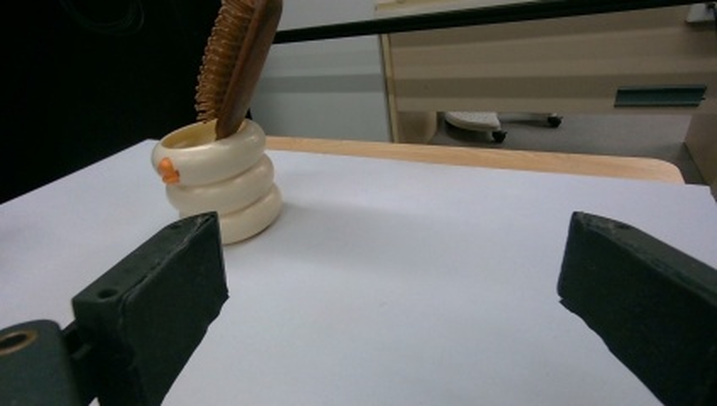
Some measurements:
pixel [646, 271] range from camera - 7.0 cm
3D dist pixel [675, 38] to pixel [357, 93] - 104.7 cm
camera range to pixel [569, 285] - 9.0 cm
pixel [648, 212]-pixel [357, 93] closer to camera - pixel [648, 212]
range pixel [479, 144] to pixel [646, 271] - 191.4 cm
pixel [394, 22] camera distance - 107.8 cm
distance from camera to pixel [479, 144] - 187.2 cm
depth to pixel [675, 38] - 104.4 cm
